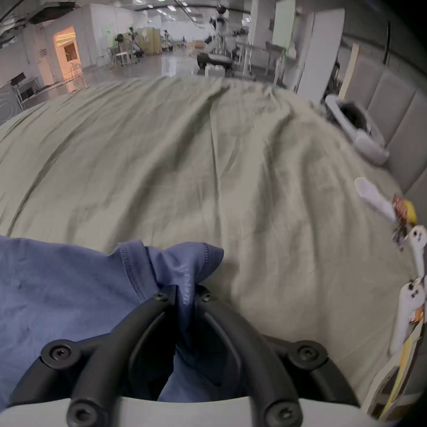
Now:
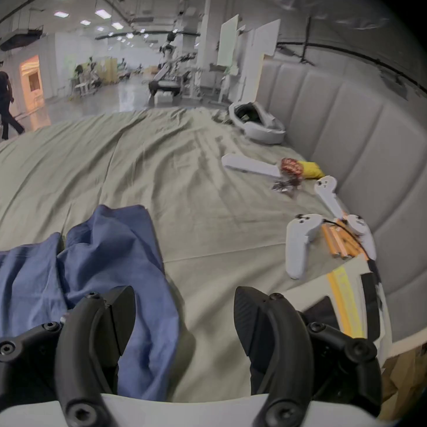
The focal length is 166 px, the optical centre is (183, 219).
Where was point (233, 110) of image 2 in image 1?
[336, 106]
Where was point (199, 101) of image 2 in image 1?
[252, 80]
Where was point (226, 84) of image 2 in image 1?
[281, 66]
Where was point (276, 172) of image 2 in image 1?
[392, 213]
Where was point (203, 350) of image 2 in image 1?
out of view
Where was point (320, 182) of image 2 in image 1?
[415, 232]
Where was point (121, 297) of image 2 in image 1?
on the gripper
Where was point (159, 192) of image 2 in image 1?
[318, 242]
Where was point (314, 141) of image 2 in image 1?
[413, 177]
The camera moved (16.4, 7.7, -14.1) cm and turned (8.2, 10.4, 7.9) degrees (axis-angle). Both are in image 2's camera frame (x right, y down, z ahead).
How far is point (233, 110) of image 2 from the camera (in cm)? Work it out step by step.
Match in image 1: (336, 106)
Lens distortion: too large to triangulate
Depth ≈ 54.9 cm
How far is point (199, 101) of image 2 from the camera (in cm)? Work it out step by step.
Match in image 1: (252, 80)
Lens distortion: too large to triangulate
Depth ≈ 285.6 cm
